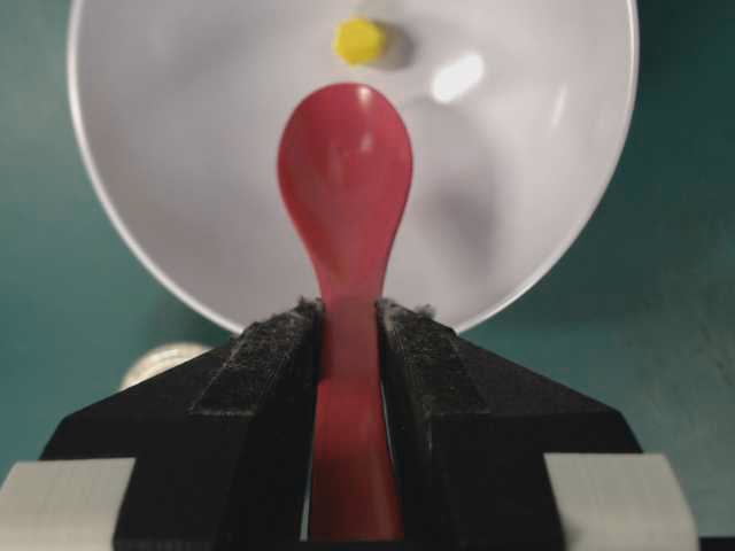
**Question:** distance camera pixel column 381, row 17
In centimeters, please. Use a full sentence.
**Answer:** The estimated depth of pixel column 381, row 17 from the camera is 24.4 centimeters.

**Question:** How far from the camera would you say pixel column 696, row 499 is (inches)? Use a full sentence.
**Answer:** From the lens, pixel column 696, row 499 is about 10.5 inches away.

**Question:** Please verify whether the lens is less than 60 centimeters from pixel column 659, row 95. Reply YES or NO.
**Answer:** YES

